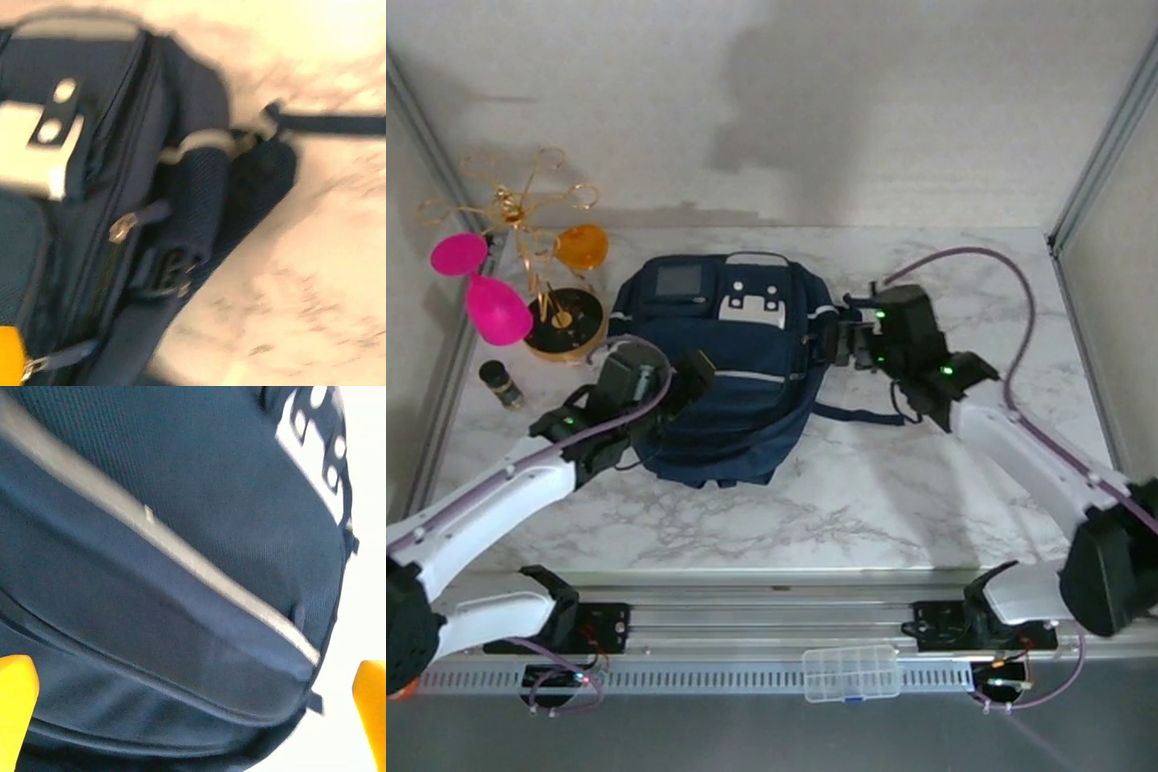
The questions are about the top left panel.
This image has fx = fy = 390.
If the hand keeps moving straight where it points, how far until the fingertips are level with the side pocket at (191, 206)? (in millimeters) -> Something like 160 mm.
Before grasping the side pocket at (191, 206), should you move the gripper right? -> no
